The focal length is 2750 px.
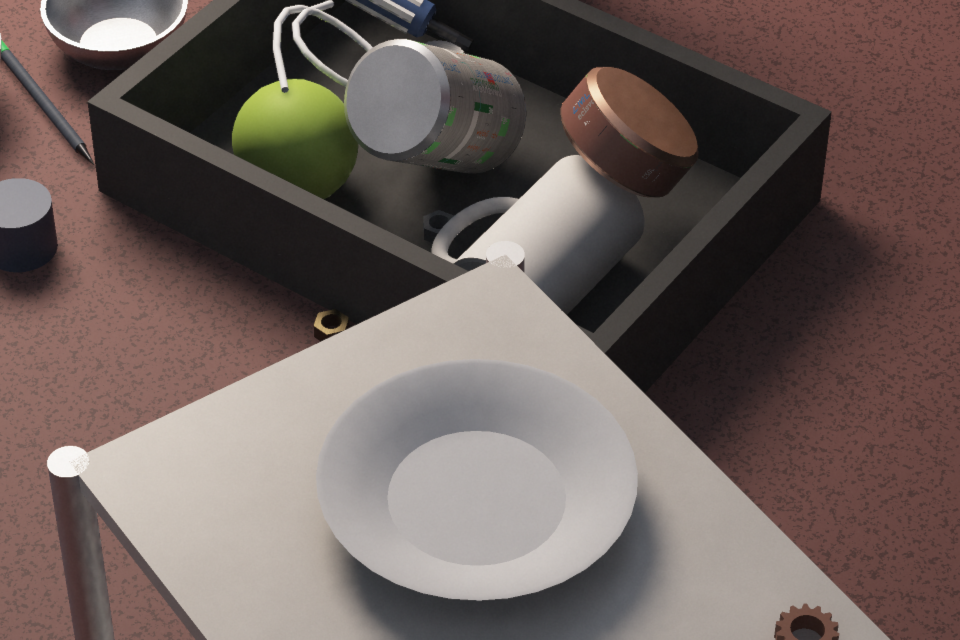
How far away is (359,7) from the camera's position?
181.4 centimetres

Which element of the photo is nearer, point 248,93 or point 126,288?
point 126,288

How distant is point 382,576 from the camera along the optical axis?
1.224 metres

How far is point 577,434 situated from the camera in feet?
4.248

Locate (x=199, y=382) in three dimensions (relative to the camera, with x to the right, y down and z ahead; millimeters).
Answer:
(-167, 37, 1635)

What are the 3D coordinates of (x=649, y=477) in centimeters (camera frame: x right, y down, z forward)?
(8.0, 7.4, 129.2)

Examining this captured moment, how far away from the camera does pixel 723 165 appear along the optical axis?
176.4 cm

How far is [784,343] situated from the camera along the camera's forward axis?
1.661m

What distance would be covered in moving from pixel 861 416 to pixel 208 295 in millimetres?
404

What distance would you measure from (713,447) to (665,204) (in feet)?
0.676

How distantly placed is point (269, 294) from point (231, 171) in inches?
3.28

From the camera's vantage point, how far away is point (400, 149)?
5.454 feet

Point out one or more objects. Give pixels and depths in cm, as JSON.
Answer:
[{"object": "can", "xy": [434, 107], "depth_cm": 165.2}]

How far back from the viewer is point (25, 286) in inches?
66.60

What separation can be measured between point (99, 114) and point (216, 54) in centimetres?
10.9

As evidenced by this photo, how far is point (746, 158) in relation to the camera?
1747 millimetres

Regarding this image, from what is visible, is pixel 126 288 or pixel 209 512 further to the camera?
pixel 126 288

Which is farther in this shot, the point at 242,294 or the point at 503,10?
the point at 503,10
